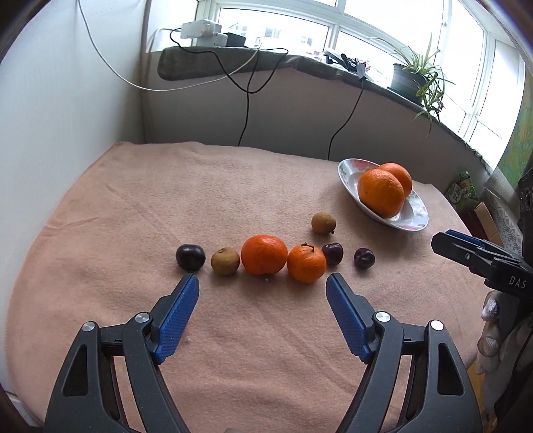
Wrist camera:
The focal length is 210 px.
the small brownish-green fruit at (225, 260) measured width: 26 mm
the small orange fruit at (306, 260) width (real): 37 mm
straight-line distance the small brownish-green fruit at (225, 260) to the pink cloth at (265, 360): 89 mm
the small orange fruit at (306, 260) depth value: 171 mm
